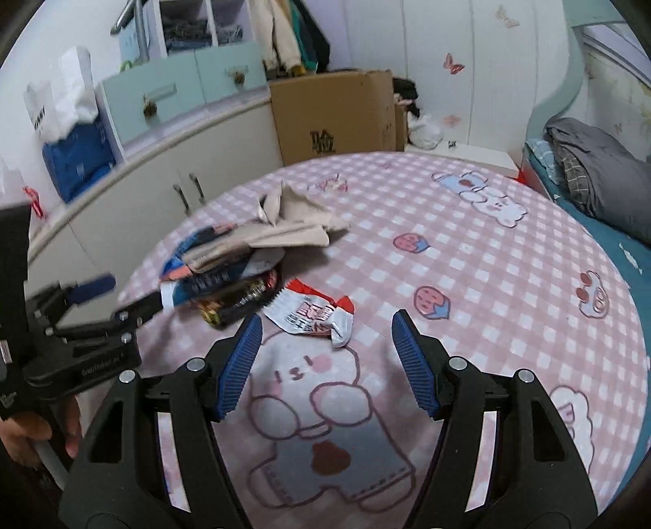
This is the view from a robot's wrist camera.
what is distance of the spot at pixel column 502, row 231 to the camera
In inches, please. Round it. It's roughly 8 in from the lens.
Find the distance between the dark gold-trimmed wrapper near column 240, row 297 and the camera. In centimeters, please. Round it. Roughly 17 cm.
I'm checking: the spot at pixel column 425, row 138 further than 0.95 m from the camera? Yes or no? yes
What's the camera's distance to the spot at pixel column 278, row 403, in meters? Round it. About 0.13 m.
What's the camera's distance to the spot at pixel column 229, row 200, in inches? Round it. Around 13 in.
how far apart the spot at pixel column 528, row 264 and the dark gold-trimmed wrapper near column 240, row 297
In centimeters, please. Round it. Looks like 25 cm.
